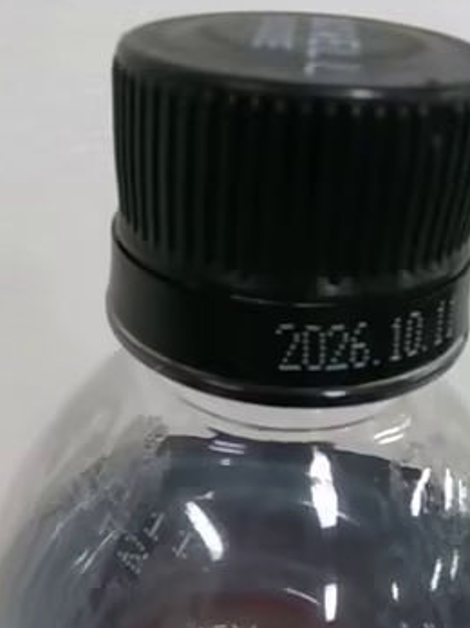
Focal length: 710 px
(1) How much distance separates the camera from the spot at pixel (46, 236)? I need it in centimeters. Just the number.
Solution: 25.3
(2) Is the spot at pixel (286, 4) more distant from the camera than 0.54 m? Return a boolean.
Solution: False
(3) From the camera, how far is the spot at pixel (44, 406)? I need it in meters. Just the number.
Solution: 0.270
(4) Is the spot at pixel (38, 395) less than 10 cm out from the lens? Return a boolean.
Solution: False
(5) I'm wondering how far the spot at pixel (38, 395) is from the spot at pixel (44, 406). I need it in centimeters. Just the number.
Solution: 0.5
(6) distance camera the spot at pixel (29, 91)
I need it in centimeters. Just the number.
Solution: 23.9
